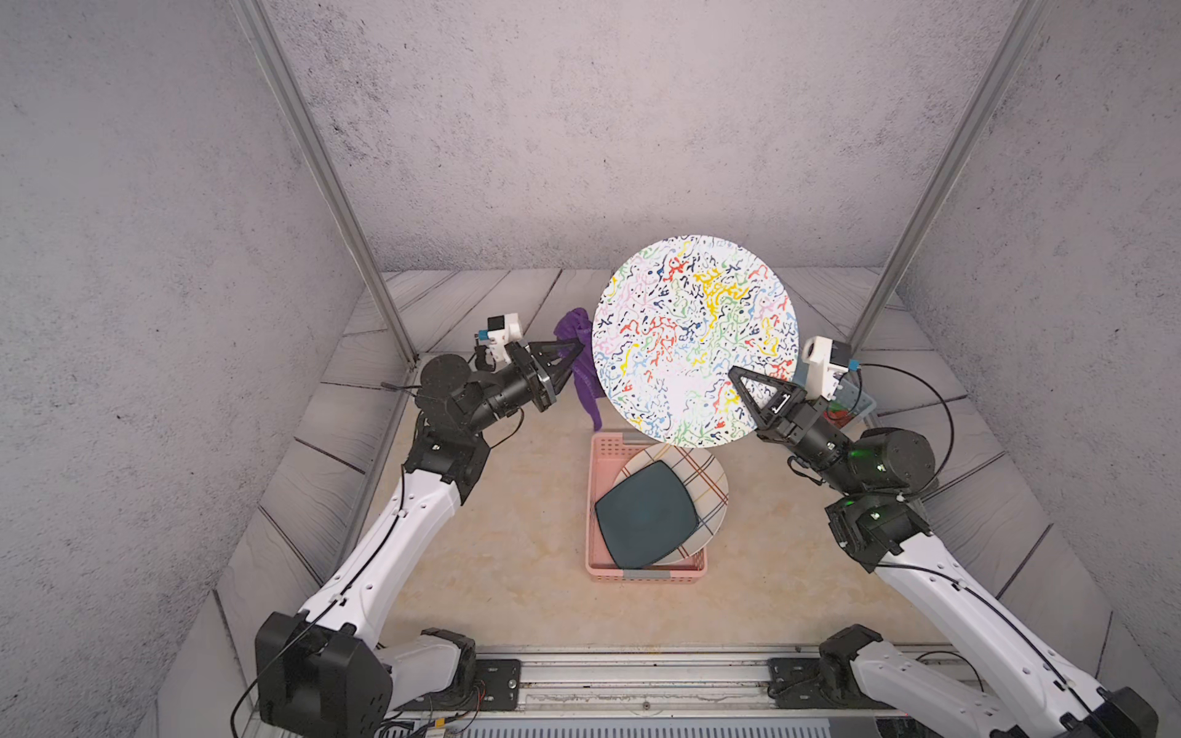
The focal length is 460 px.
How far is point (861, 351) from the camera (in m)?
1.234
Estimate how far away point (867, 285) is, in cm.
111.6
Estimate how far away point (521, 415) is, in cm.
61.1
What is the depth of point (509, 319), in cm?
66.8
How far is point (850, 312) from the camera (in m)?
1.180
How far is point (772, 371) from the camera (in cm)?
57.1
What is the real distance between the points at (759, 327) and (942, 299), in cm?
62.5
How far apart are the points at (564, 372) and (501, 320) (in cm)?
12.4
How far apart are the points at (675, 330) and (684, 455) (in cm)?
44.4
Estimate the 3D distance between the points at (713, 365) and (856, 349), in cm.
85.9
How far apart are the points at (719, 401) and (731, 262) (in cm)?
17.0
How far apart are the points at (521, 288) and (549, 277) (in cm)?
7.6
